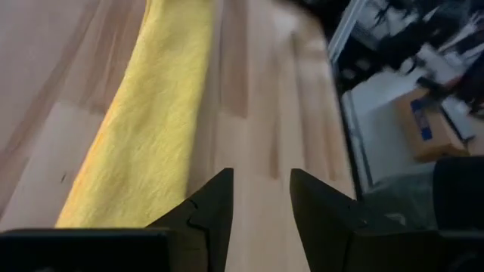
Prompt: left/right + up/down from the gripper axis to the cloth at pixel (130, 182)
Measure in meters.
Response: 0.096 m left; 0.039 m down

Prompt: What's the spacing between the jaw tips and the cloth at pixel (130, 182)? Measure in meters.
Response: roughly 0.122 m

